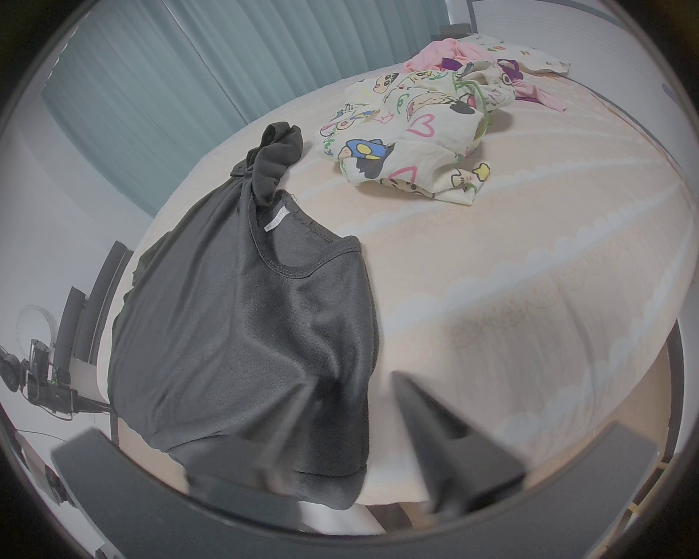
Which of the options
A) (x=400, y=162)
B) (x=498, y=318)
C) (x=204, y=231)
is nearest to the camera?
(x=498, y=318)

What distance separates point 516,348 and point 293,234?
0.175 metres

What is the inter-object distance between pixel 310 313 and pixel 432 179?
0.135 metres

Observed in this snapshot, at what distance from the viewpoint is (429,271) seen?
10.6 cm

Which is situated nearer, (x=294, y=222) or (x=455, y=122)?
(x=455, y=122)

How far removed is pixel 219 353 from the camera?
0.160 m

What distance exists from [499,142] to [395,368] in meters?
0.247

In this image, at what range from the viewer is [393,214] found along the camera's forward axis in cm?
13.7

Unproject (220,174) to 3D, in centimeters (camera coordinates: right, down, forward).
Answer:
(-33.3, -27.5, 39.1)

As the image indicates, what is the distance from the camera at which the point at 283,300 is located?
15.4 centimetres

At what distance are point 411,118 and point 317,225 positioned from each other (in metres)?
0.113

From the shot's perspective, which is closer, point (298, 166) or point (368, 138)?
point (368, 138)

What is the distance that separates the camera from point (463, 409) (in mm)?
68

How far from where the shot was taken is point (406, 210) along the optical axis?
0.443 feet

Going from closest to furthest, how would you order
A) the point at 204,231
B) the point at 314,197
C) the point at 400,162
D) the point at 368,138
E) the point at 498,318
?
the point at 498,318, the point at 400,162, the point at 368,138, the point at 314,197, the point at 204,231

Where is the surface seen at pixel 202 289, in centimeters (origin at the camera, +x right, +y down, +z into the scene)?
(-15.7, 1.0, 17.0)

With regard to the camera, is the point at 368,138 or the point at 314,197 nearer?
the point at 368,138

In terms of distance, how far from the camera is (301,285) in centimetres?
15.8

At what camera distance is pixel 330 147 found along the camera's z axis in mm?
147

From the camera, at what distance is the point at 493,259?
9.5 cm

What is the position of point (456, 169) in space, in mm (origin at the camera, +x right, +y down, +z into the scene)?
(83, -85, 120)

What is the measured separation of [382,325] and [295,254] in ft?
0.288

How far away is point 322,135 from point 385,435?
26.8 centimetres
